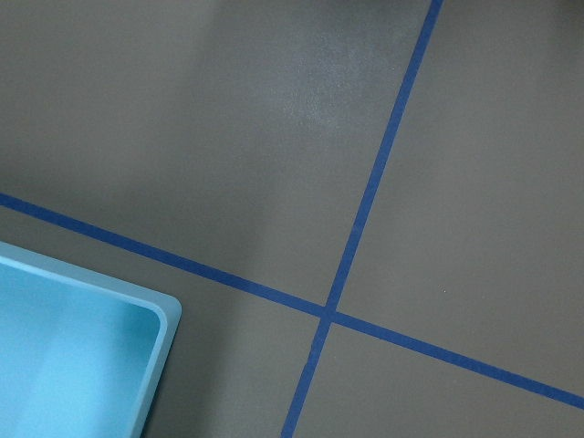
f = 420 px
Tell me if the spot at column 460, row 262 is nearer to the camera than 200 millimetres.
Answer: No.
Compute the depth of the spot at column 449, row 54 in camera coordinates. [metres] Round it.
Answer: 0.39 metres.
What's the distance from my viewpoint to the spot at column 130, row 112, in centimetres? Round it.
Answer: 37 centimetres.
